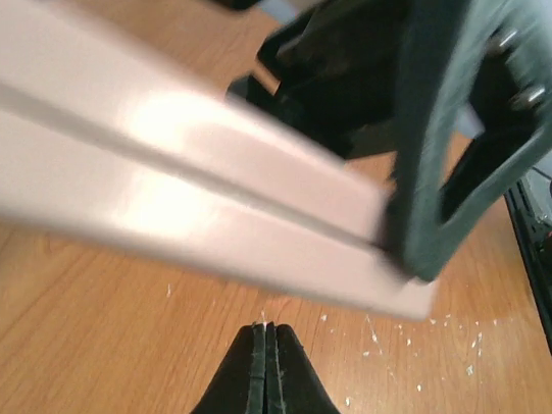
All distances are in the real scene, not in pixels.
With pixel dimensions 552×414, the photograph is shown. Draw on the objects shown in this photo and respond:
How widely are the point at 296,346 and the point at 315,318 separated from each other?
0.272 m

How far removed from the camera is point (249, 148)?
71 mm

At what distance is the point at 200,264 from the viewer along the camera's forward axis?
68 millimetres

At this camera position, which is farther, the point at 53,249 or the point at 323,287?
the point at 53,249

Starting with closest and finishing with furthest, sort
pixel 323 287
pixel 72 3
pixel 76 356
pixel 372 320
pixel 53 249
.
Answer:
pixel 323 287 < pixel 76 356 < pixel 53 249 < pixel 372 320 < pixel 72 3

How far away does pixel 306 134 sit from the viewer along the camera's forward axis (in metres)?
0.184

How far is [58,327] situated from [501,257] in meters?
0.537

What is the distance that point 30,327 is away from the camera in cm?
23.7

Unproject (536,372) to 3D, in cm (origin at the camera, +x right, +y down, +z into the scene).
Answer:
(27.6, 17.6, 43.2)

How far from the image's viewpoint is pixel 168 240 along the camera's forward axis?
0.063 m

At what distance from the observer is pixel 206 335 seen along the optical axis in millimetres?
287

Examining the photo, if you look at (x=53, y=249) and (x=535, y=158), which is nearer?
(x=535, y=158)

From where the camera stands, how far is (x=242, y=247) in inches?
2.84

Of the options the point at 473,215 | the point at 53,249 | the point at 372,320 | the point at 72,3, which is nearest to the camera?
the point at 473,215

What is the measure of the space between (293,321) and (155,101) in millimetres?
294

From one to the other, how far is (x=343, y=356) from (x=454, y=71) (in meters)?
0.284

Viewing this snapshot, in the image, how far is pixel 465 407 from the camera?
358mm

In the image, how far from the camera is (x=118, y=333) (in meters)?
0.259

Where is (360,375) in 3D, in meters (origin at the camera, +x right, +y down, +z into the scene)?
(0.069, 0.138, 0.328)

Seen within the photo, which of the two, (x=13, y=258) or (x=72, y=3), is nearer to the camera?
(x=13, y=258)

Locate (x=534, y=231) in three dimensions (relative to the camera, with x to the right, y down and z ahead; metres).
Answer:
(0.395, 0.038, 0.624)

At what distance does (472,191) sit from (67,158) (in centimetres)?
9.9

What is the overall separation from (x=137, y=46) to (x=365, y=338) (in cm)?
41.1
